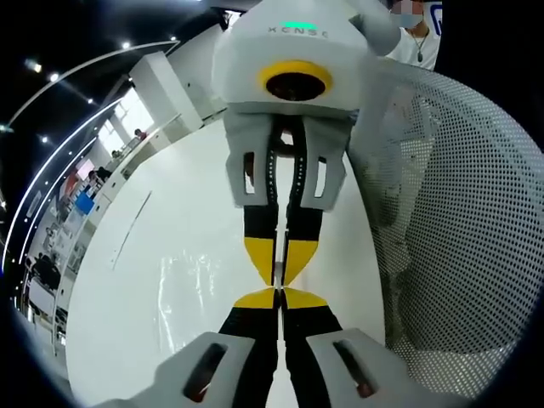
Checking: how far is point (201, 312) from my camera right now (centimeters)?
About 18.6 cm.
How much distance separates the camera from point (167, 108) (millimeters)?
About 3076 mm.
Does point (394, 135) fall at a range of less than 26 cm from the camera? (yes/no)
Yes.
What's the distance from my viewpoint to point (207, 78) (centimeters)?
About 340.8 cm.
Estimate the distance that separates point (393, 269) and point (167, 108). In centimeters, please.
About 448.9 cm.
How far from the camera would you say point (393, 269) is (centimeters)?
About 15.8 cm.
